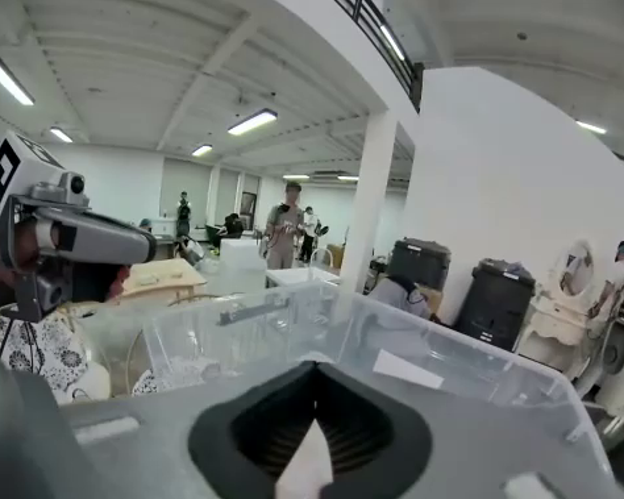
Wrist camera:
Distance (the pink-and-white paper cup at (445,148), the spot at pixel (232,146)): not in view
